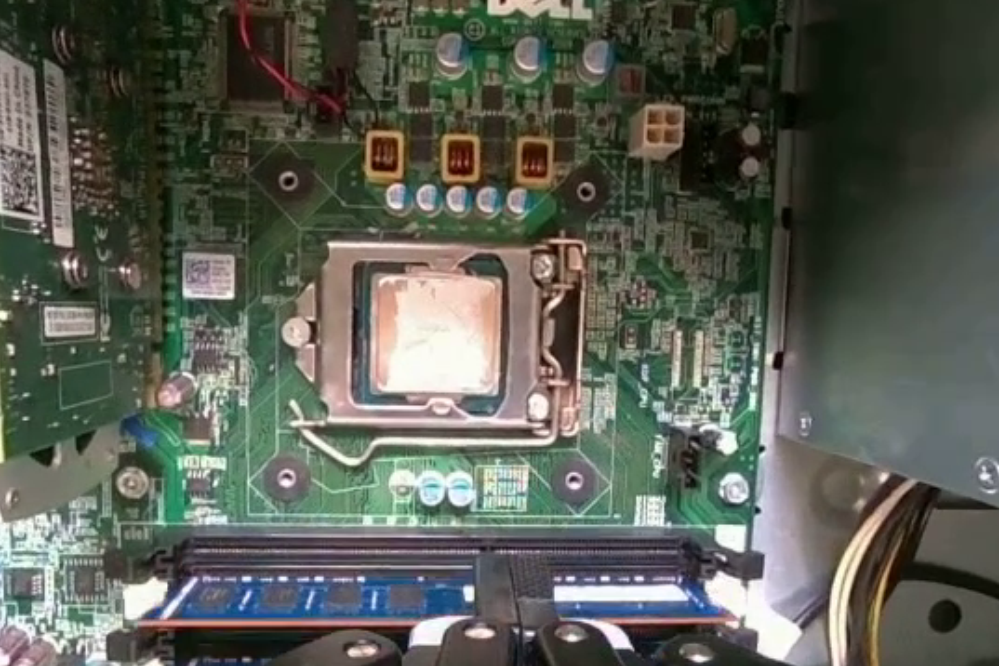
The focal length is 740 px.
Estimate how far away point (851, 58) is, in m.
0.173
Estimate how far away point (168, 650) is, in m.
0.170
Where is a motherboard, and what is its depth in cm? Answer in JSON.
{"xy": [432, 185], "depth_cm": 18.3}
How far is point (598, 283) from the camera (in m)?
0.189
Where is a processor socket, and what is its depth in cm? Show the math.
Pixel: (439, 339)
Opposite edges: (296, 352), (579, 350)
Apparent span = √((579 - 296)² + (352 - 350)²) = 283 px
Actual span ≈ 7.2 cm
Distance = focal length · actual span / apparent span = 740 · 7.2 / 283 = 18.8 cm
